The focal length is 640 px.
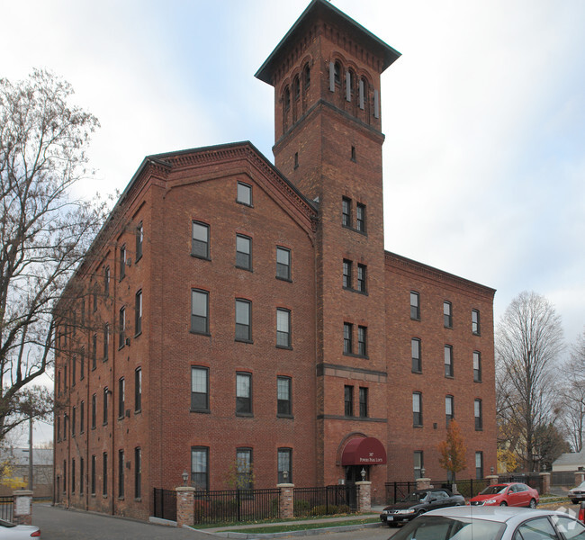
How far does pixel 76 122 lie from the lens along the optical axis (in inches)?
920

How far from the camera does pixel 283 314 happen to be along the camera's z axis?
31.5 m

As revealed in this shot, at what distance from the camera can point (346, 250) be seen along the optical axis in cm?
3428

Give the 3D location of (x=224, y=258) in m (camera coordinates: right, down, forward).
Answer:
(-3.13, -0.52, 29.53)

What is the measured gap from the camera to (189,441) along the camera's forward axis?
26.4m

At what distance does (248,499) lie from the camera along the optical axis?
1037 inches

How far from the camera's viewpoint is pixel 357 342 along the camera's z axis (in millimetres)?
33594

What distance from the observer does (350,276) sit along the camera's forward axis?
34438 mm

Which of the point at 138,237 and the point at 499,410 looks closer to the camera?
the point at 138,237

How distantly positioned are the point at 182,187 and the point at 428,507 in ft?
55.7

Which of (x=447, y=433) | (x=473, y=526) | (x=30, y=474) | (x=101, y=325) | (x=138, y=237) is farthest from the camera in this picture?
(x=30, y=474)

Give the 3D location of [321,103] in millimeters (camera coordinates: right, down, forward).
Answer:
(1585, -8998, 34750)

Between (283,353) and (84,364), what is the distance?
1438 cm

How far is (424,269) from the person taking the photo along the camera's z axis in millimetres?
40750

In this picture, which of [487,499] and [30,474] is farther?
[30,474]

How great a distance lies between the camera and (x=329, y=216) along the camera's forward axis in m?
33.8

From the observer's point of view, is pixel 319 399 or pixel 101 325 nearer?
pixel 101 325

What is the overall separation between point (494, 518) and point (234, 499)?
67.2 ft

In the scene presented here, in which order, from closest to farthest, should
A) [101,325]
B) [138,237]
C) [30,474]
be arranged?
1. [101,325]
2. [138,237]
3. [30,474]

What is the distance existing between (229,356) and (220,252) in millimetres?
4780

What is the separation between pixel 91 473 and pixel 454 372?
23.0 metres

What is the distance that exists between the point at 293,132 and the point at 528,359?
1232 inches

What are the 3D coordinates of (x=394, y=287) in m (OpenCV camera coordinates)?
(6.14, 1.05, 38.53)
